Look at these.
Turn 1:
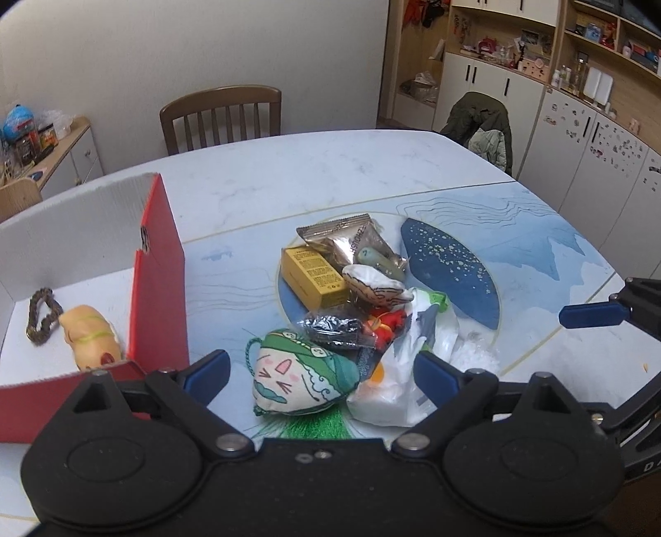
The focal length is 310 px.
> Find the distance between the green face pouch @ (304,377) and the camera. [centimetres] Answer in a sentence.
That's 19.0 cm.
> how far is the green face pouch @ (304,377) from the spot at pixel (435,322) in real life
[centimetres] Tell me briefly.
Approximately 10.4 cm.
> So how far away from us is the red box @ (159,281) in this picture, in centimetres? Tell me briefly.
Roughly 20.0 cm.
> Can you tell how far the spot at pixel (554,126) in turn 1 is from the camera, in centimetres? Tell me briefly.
135.8 cm, roughly.
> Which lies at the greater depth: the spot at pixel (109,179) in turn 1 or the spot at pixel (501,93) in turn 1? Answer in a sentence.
The spot at pixel (501,93) in turn 1 lies farther out.
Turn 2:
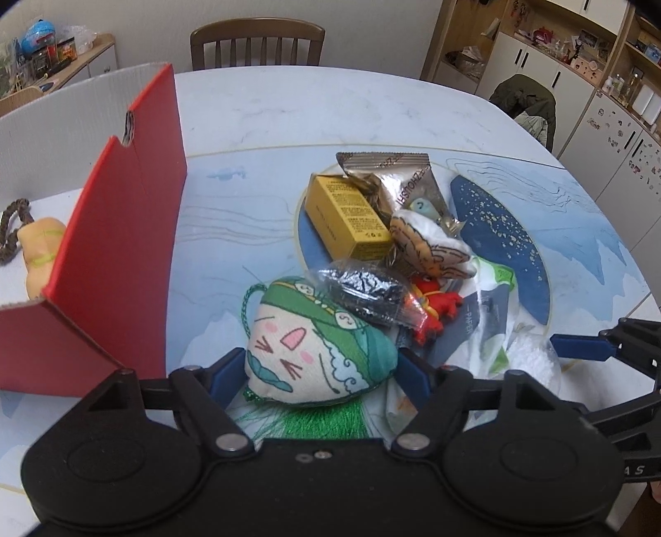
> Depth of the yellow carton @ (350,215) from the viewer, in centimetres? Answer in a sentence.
Its depth is about 19.3 cm.
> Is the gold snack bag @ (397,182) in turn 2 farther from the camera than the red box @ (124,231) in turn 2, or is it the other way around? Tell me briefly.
Farther: the gold snack bag
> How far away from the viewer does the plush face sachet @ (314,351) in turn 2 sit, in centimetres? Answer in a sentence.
I'd say 12.5 cm.
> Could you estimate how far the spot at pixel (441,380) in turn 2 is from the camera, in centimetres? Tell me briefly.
About 9.8 cm from the camera.
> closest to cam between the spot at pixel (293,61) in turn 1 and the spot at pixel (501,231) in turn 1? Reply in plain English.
The spot at pixel (501,231) in turn 1, by the look of it.
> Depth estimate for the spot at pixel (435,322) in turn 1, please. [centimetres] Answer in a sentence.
Its depth is about 21.9 cm.
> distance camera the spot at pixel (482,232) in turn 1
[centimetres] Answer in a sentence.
The camera is 38.4 cm from the spot at pixel (482,232) in turn 1.
